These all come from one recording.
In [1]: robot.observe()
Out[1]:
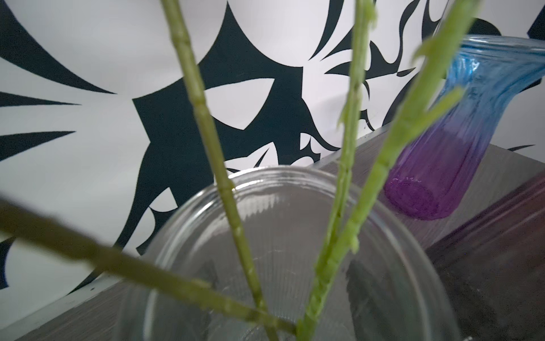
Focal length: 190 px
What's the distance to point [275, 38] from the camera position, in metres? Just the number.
0.255
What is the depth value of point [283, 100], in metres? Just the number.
0.309
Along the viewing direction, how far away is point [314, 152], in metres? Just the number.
0.422
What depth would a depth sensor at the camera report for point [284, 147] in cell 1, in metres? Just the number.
0.357
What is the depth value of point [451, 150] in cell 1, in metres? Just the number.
0.238
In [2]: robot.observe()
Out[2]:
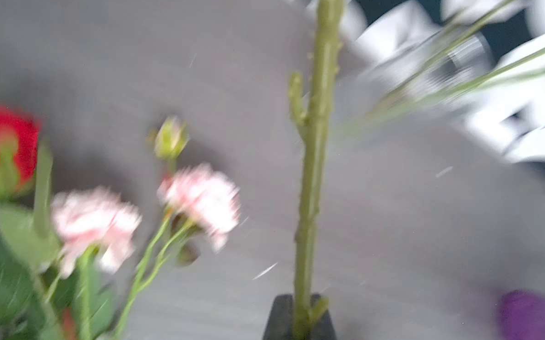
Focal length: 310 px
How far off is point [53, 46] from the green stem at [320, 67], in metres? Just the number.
0.318
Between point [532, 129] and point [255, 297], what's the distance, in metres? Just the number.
0.623
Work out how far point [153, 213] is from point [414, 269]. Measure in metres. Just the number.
0.366
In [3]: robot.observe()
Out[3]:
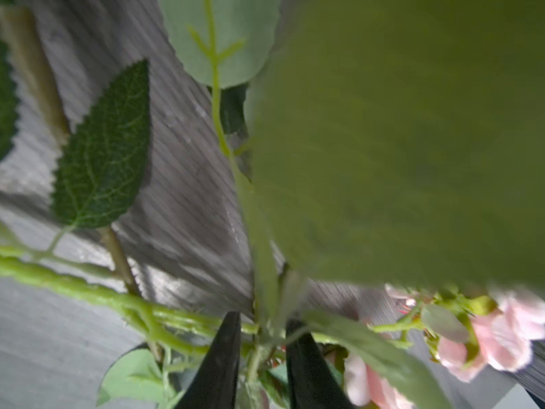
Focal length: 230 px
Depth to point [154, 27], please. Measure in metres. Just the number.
0.067
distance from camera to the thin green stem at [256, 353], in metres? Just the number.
0.107
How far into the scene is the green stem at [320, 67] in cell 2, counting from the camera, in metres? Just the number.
0.060
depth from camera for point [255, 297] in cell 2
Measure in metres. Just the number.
0.343
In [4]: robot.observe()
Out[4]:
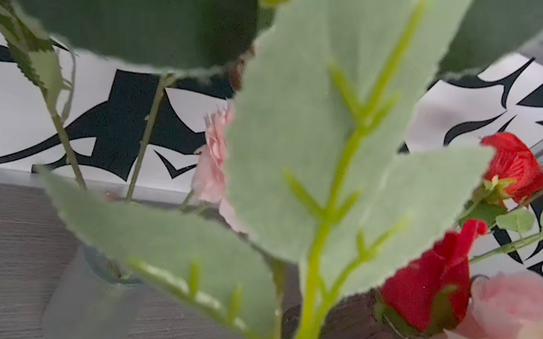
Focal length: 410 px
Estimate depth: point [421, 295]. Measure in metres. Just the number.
0.192
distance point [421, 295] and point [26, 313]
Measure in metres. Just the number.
0.417
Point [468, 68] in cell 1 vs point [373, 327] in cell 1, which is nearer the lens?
point [373, 327] in cell 1
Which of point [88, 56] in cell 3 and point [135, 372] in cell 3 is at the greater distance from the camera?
point [135, 372] in cell 3
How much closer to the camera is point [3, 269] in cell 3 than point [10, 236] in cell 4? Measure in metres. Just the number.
0.402
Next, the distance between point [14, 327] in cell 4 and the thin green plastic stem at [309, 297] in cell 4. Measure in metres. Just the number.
0.451
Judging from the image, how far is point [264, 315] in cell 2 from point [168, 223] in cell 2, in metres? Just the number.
0.138
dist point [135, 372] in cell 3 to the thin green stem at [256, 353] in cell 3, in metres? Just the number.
0.064
